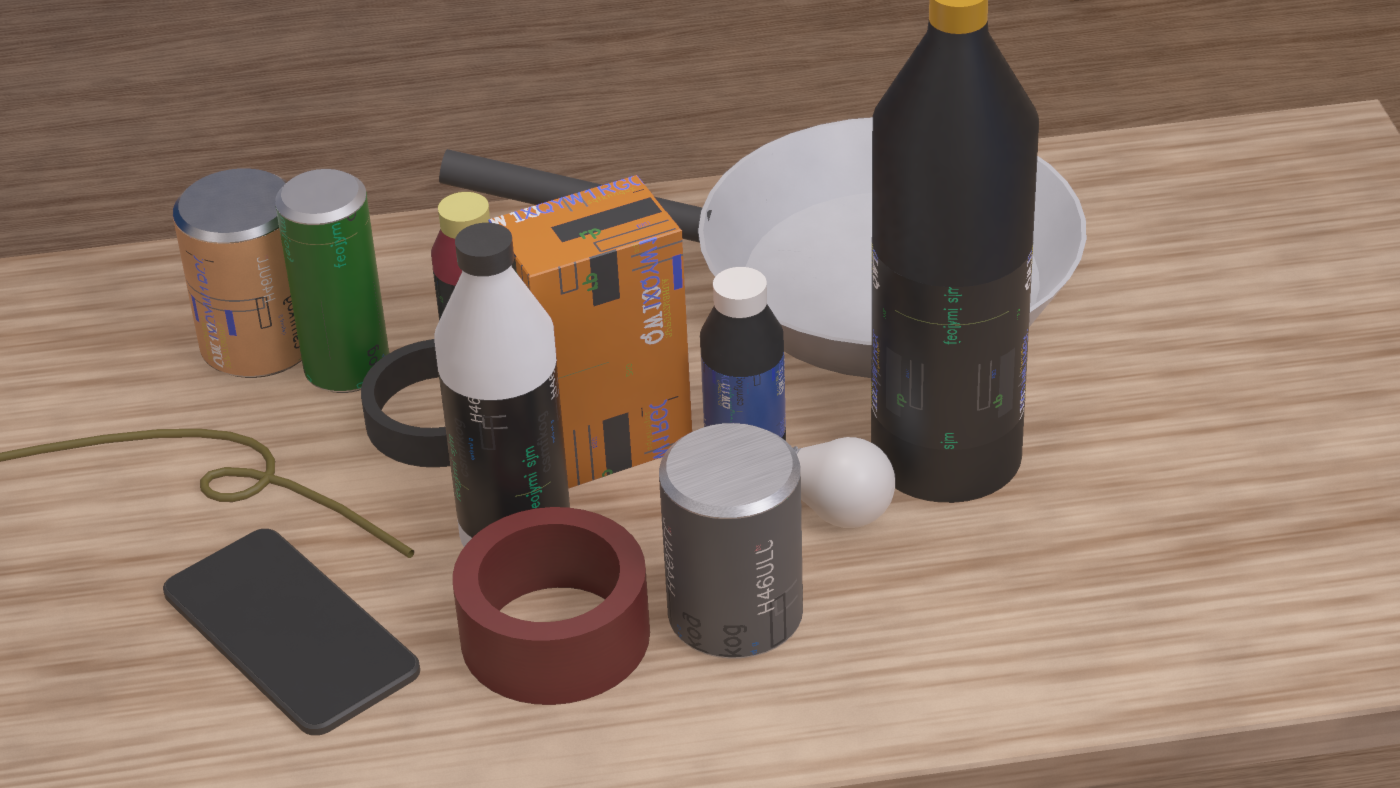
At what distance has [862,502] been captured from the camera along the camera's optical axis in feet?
4.890

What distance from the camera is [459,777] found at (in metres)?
1.387

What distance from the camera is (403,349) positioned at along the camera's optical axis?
63.93 inches

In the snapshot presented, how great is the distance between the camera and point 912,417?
1502 millimetres

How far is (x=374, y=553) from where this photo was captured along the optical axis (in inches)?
59.86

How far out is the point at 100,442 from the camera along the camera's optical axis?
160.0cm

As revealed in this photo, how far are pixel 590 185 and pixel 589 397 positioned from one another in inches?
8.45

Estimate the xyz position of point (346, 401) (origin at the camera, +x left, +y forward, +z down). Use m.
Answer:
(0.214, 1.626, 0.005)

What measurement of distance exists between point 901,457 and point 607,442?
0.169m

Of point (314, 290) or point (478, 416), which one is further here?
point (314, 290)

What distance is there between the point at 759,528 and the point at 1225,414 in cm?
34.9

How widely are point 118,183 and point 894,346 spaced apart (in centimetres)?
162.5

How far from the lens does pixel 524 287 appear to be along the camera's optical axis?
4.672 ft

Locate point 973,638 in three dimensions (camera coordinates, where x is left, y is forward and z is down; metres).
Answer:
(-0.148, 1.450, 0.132)

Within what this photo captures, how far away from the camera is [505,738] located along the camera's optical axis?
1.407 meters

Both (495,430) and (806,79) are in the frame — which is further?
(806,79)

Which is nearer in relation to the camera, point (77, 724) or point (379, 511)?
point (77, 724)

